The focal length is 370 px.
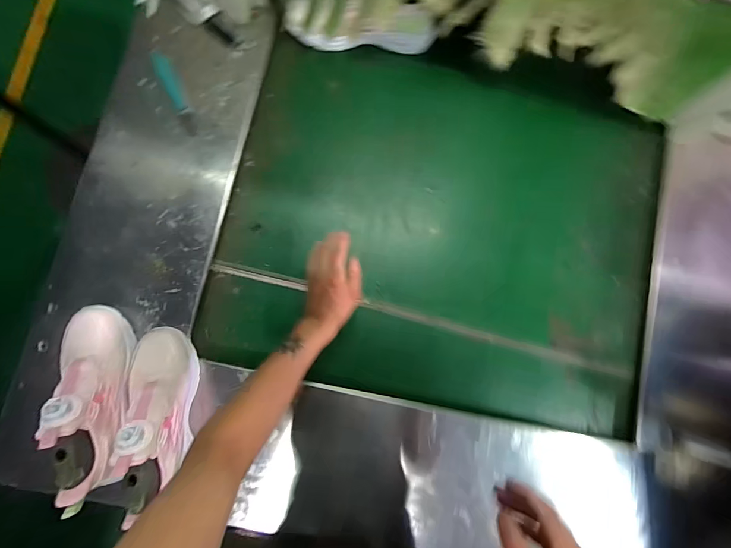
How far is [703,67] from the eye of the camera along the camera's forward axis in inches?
23.55

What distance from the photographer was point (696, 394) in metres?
0.716

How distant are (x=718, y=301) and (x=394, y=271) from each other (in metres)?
0.637

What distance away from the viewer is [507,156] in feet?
2.165

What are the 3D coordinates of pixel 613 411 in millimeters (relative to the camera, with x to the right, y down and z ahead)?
(466, 257, 687)

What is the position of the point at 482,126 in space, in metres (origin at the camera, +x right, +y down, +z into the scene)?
(0.213, -0.267, 0.663)

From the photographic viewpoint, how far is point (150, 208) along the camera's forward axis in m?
0.598

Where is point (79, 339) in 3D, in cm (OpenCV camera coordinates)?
(-40.0, 9.2, 51.3)

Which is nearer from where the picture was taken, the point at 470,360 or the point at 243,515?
the point at 243,515

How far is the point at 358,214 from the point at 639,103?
569 mm

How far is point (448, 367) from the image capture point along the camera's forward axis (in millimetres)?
688

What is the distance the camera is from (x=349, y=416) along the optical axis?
627 mm

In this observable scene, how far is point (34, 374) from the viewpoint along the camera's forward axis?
1.786 ft

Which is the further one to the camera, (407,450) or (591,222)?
(591,222)

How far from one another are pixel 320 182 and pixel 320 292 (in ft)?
0.807

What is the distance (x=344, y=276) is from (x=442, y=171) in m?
0.295

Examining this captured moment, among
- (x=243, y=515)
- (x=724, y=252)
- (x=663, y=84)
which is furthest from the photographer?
(x=724, y=252)

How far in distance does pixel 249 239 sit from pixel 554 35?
61.8 centimetres

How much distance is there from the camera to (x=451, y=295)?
0.689 m

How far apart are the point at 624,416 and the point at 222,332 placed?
2.462 ft

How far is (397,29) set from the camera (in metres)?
0.672

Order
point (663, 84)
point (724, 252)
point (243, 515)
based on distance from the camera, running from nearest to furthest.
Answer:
1. point (243, 515)
2. point (663, 84)
3. point (724, 252)

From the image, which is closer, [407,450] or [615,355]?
[407,450]
